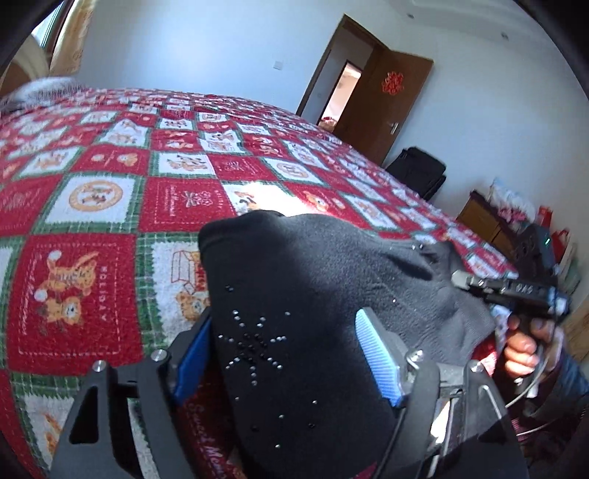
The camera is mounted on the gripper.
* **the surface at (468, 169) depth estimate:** 1.57 m
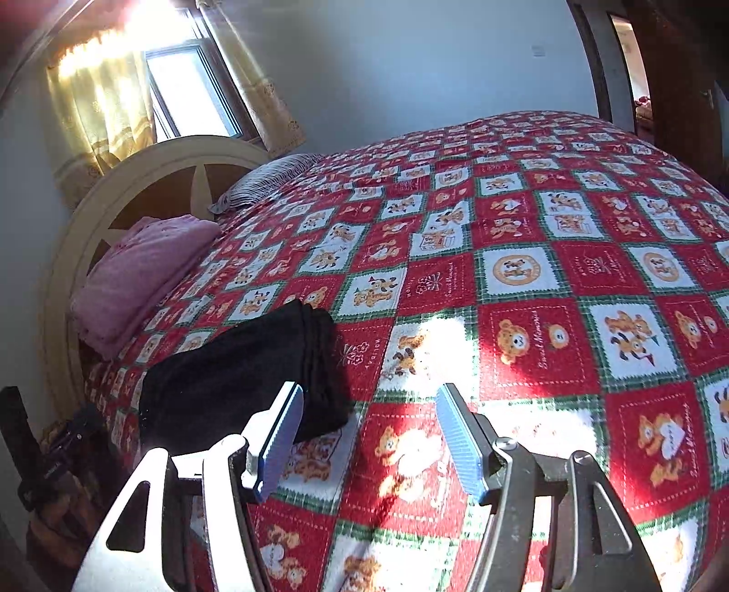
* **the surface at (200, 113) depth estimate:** 1.22 m
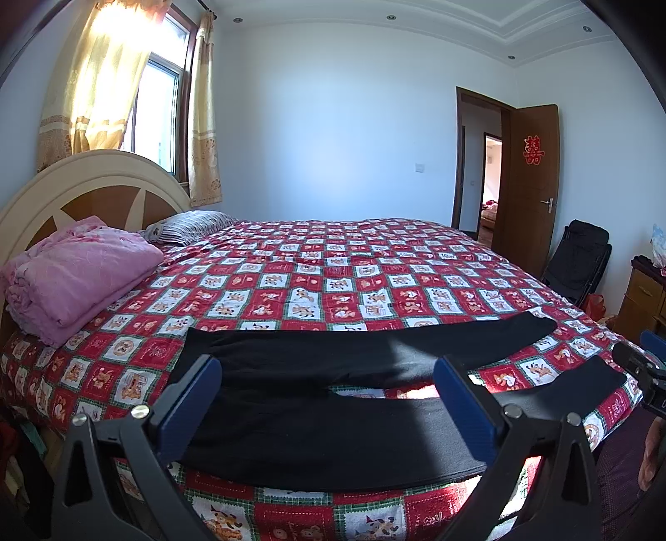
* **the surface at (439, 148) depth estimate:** 2.20 m
